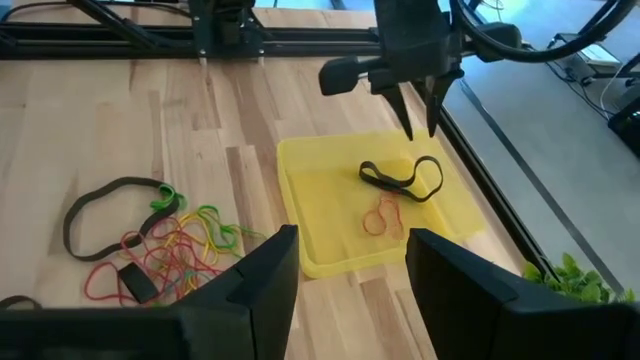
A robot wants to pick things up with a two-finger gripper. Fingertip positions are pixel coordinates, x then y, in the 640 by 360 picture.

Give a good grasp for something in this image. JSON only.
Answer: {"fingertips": [[353, 255], [358, 277]]}

